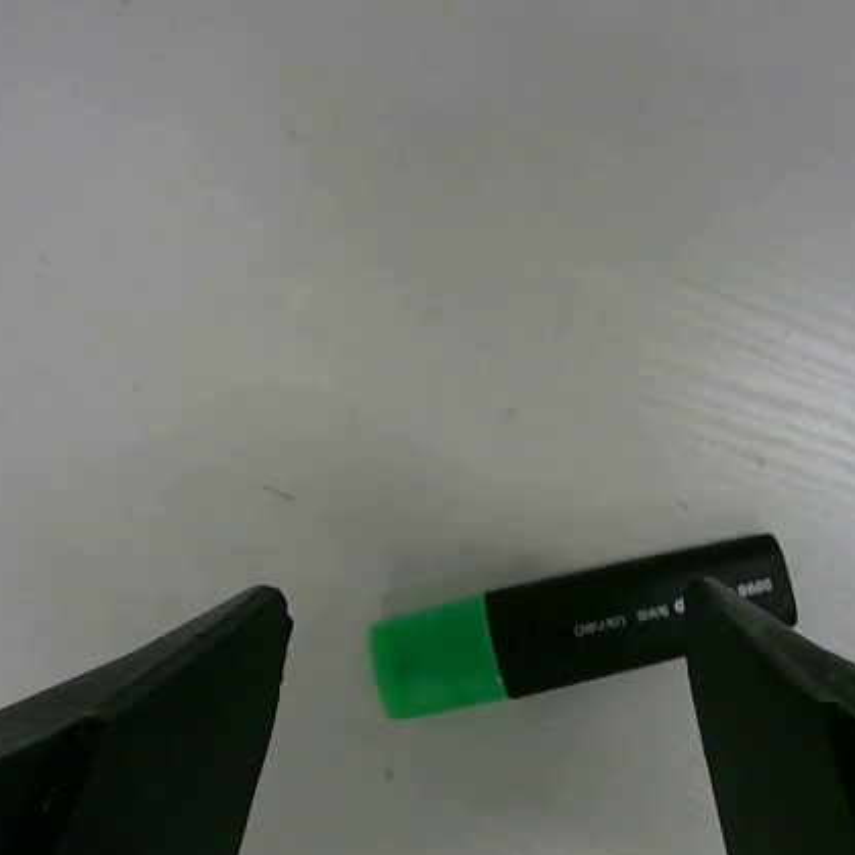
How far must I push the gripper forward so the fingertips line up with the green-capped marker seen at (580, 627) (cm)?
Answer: 2 centimeters
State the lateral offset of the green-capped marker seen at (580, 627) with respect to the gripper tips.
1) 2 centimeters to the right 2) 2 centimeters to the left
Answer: 1
